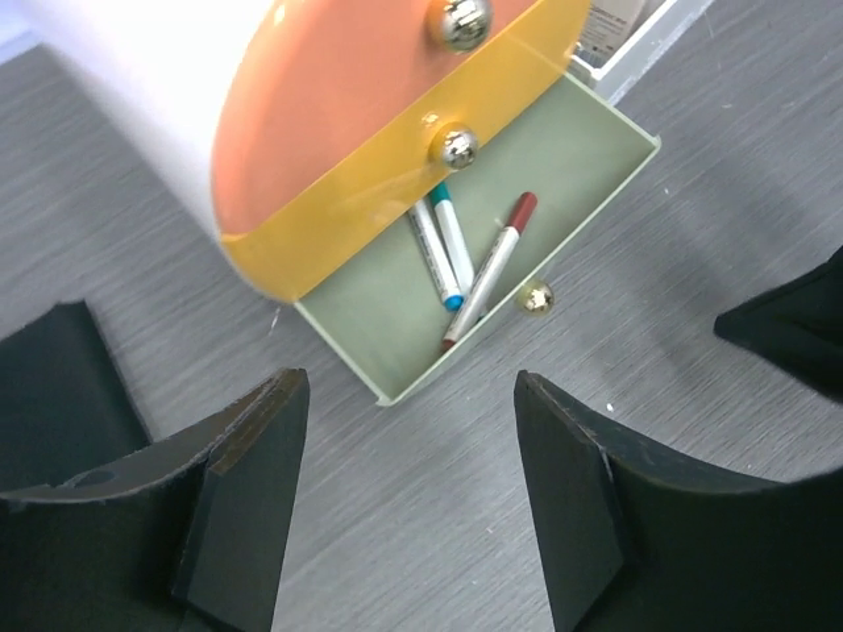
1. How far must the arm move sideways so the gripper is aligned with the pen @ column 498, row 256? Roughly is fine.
53 millimeters right
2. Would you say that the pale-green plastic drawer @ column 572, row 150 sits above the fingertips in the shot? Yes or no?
yes
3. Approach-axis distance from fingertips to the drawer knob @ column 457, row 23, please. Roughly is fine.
108 millimeters
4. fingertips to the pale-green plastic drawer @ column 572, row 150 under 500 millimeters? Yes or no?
yes
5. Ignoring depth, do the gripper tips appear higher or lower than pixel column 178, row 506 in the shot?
higher
